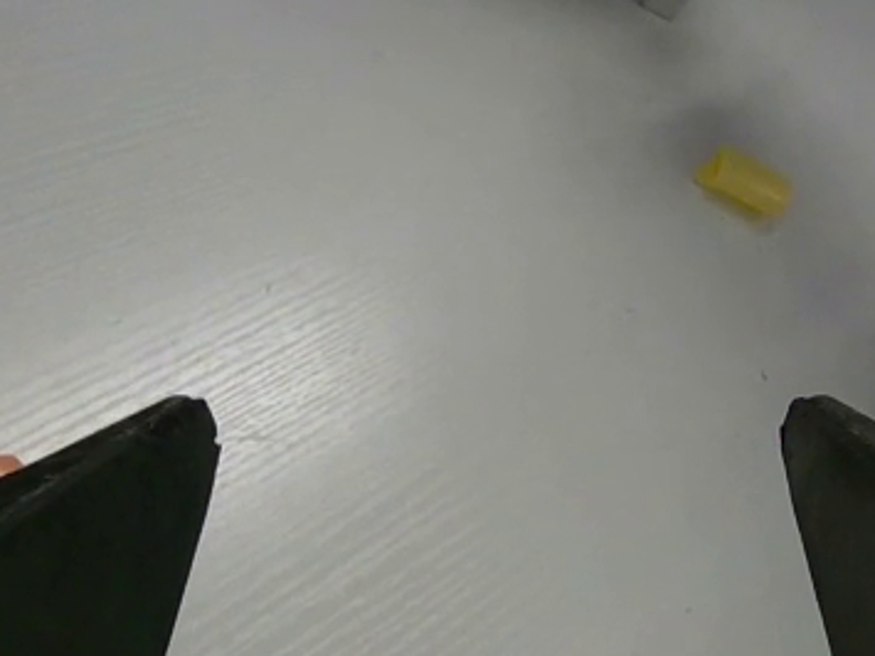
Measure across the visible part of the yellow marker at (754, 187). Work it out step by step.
True size ≈ 4.2 cm
Opposite edges: (708, 163), (787, 204)
Apparent size = √((787 − 708)² + (204 − 163)²) = 89 px
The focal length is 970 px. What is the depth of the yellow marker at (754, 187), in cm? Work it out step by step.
Depth = focal length × true size / apparent size = 970 × 4.2 / 89 = 45.8 cm
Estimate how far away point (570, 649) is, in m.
0.31
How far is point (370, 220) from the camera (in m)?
0.36
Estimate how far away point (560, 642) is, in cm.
30.7
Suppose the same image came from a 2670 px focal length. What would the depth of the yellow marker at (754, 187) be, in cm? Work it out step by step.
Depth = focal length × true size / apparent size = 2670 × 4.2 / 89 = 126.0 cm
